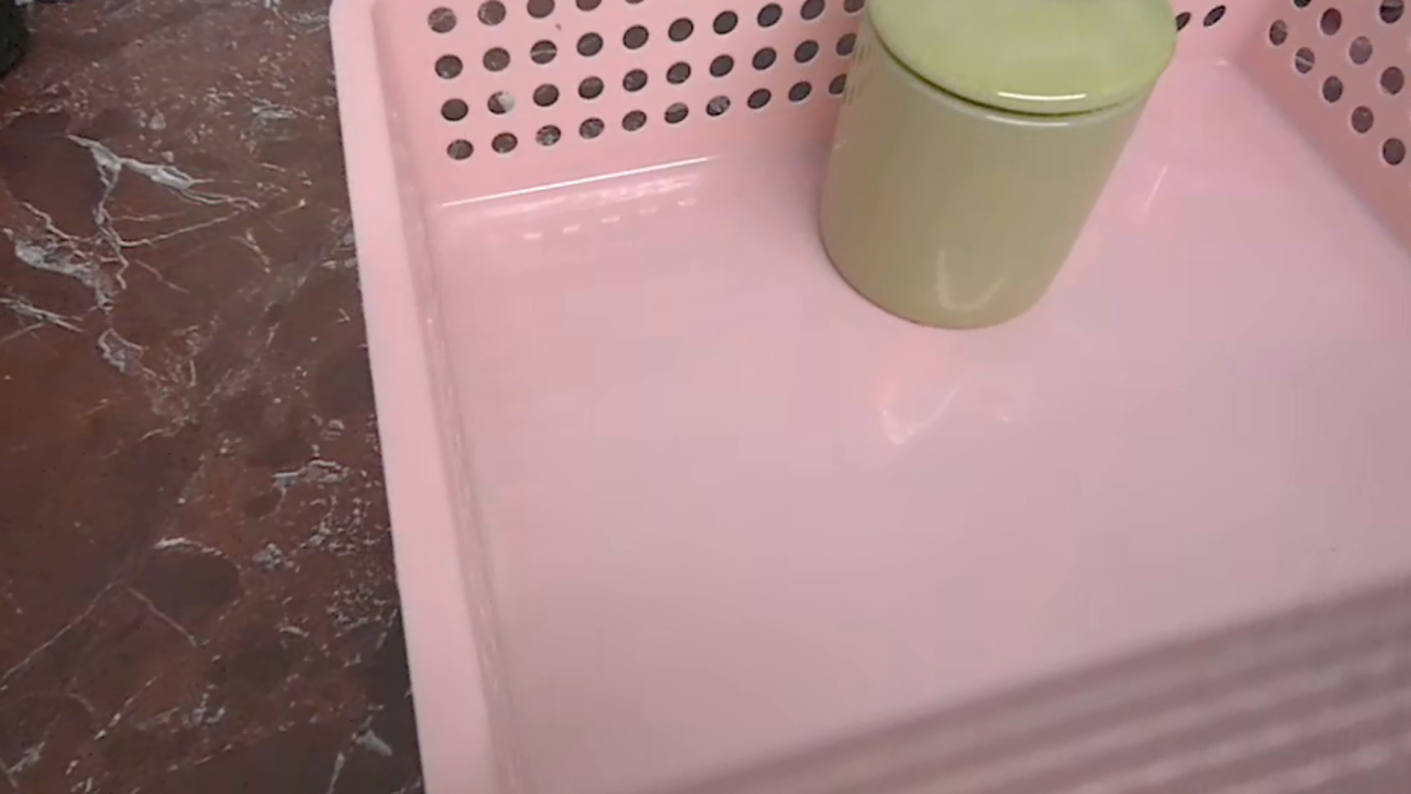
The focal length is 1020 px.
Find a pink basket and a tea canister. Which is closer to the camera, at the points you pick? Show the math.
Pink basket: at (1408, 520), depth ~ 27.9 cm
Tea canister: at (1014, 46), depth ~ 25.3 cm
Compare the depths: 25.3 < 27.9
Answer: tea canister
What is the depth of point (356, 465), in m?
0.29
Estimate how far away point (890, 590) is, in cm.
26.7
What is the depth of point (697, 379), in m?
0.30
